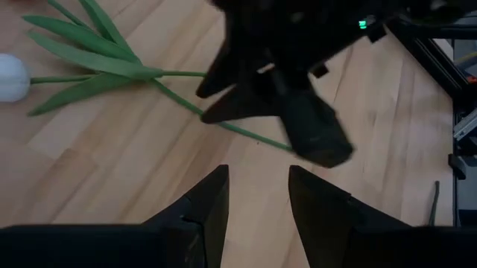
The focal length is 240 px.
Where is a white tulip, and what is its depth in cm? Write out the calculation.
Pixel: (13, 73)
Edges: (14, 56), (14, 101)
Size in the image = 101 - 56 = 45 px
Physical size ≈ 3.1 cm
Depth = focal length * physical size / size in the image = 240 * 3.1 / 45 = 16.5 cm
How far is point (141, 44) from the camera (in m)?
0.239
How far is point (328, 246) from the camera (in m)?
0.070
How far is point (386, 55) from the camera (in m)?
0.470
